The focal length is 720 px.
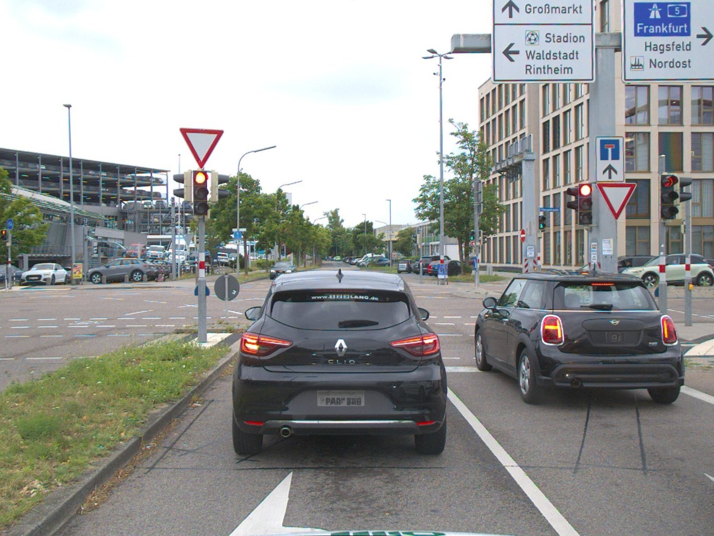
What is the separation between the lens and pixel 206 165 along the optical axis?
45.0 ft

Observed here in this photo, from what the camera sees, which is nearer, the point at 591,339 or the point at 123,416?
the point at 123,416

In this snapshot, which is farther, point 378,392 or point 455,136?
point 455,136

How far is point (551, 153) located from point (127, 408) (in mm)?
67772

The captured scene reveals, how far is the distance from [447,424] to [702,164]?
59.6 m

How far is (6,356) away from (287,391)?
8769 millimetres

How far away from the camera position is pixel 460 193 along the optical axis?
189ft

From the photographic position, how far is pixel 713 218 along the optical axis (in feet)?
189

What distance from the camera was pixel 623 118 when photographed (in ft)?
186

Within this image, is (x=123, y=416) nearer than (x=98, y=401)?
Yes

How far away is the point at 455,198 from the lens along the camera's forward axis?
56702mm

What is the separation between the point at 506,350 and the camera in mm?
9124

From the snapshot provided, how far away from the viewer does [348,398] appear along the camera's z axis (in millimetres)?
5284

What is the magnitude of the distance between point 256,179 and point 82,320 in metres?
37.4

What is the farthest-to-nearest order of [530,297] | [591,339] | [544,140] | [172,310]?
[544,140] > [172,310] > [530,297] > [591,339]

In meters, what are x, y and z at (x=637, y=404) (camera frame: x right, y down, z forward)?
(3.05, 1.42, 7.90)

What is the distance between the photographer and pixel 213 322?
18899 millimetres

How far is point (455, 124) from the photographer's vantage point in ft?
188

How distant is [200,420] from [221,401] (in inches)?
37.7

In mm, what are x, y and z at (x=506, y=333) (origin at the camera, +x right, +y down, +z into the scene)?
(1629, 685, 7872)

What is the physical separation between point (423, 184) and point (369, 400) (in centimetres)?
5280

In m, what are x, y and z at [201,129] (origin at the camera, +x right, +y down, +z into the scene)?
(-2.92, -2.49, 13.53)

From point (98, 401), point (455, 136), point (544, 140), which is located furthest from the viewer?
point (544, 140)
